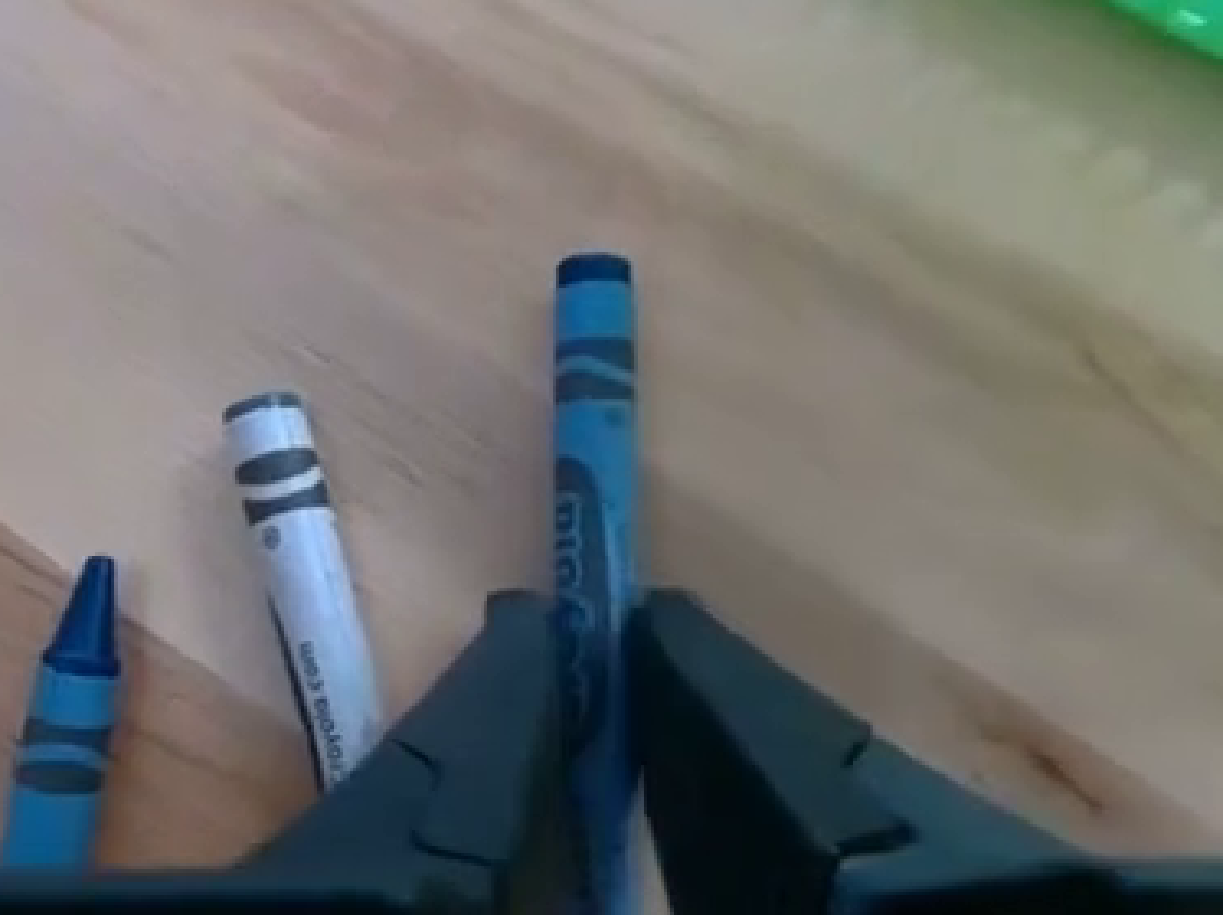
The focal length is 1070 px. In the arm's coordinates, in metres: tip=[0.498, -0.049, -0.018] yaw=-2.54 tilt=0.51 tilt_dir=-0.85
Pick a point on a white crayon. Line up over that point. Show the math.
White crayon: at (299, 586)
Going straight down, the gripper lands at: (611, 643)
Offset right in the picture ≈ -0.029 m
Offset up in the picture ≈ 0.005 m
Picture right, in the arm's axes = (cos(yaw), sin(yaw)) = (cos(-2.54), sin(-2.54)) = (-0.824, -0.566)
Picture up, in the arm's axes = (-sin(yaw), cos(yaw)) = (0.566, -0.824)
Move = offset right × picture right + offset up × picture up = -0.029 × (-0.824, -0.566) + 0.005 × (0.566, -0.824) = (0.027, 0.012) m
Goal = tip + move = (0.498, -0.049) + (0.027, 0.012) = (0.525, -0.037) m
Length of the move = √(0.027² + 0.012²) = 0.030 m
Lined up to begin with (within 0.02 m)? 0.030 ≥ 0.02, so no
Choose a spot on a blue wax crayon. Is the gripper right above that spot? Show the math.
Blue wax crayon: at (590, 498)
Going straight down, the gripper lands at: (611, 643)
Offset right in the picture ≈ -0.003 m
Offset up in the picture ≈ 0.014 m
Picture right, in the arm's axes = (cos(yaw), sin(yaw)) = (cos(-2.54), sin(-2.54)) = (-0.824, -0.566)
Picture up, in the arm's axes = (-sin(yaw), cos(yaw)) = (0.566, -0.824)
Move = offset right × picture right + offset up × picture up = -0.003 × (-0.824, -0.566) + 0.014 × (0.566, -0.824) = (0.010, -0.010) m
Goal = tip + move = (0.498, -0.049) + (0.010, -0.010) = (0.508, -0.059) m
Length of the move = √(0.010² + (-0.010)²) = 0.014 m
Lined up (within 0.02 m)? 0.014 < 0.02, so yes
